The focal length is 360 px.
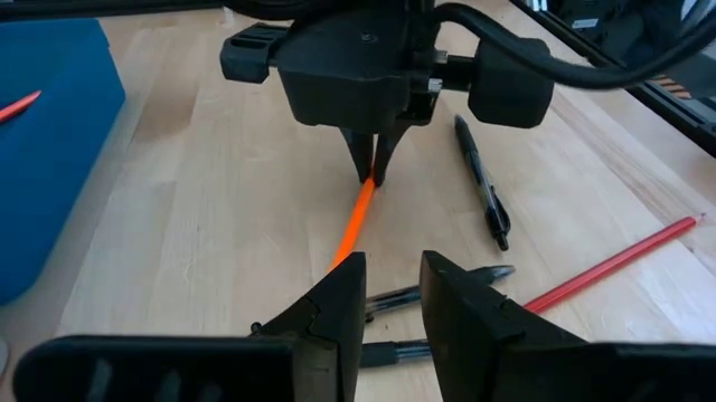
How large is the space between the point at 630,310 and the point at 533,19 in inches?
16.65

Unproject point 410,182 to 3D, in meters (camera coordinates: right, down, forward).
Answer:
(0.036, -0.016, 0.268)

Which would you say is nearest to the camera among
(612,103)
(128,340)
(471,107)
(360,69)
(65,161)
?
(128,340)

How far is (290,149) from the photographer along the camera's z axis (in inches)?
11.65

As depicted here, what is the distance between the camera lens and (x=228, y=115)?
32.9cm

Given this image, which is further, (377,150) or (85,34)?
(85,34)

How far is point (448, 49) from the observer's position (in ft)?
1.364

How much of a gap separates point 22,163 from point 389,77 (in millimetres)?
215

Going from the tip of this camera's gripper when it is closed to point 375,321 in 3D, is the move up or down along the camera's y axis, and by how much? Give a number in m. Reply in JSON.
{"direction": "down", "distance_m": 0.044}

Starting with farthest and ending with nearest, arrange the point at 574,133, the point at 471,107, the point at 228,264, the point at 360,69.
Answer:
the point at 574,133, the point at 228,264, the point at 471,107, the point at 360,69

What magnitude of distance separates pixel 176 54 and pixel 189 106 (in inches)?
4.80

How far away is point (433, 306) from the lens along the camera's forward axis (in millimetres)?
90

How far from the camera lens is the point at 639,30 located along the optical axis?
107.0 centimetres

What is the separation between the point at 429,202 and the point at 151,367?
23.1 cm

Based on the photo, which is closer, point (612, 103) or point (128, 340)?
point (128, 340)

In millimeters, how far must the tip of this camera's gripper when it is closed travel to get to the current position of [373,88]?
71

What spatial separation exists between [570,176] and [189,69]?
38.4 centimetres

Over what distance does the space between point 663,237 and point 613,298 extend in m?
0.066

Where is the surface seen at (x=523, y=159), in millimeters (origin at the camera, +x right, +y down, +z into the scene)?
(128, -36, 286)

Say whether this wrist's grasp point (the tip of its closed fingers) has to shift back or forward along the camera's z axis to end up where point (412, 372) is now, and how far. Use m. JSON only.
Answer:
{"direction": "forward", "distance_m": 0.068}

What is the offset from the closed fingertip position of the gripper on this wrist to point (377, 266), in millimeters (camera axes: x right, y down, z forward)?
(0, 18, 110)

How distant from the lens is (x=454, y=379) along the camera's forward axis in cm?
7.7

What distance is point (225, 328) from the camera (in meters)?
0.193

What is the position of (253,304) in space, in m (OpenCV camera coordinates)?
(-0.060, 0.056, 0.203)

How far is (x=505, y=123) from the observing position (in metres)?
0.187

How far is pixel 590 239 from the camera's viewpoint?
232 millimetres
